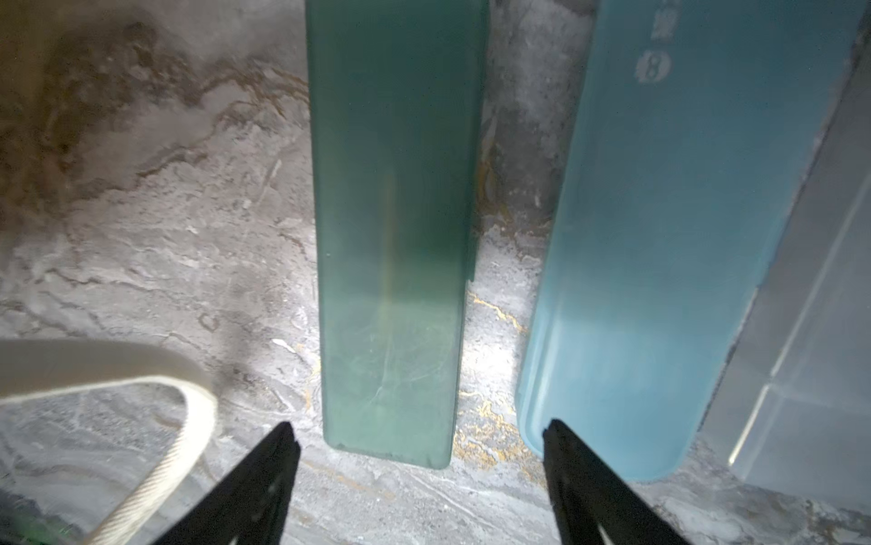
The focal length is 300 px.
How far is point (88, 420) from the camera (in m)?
0.23
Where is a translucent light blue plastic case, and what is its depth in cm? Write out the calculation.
Position in the image: (660, 236)
Edge pixels: (561, 190), (776, 247)
Size in the image = √((776 - 561)² + (247 - 190)²) = 222 px
Actual size ≈ 8.3 cm
Depth = focal length · actual size / size in the image = 300 · 8.3 / 222 = 11.2 cm
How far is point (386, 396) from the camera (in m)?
0.15
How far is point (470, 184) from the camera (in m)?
0.12
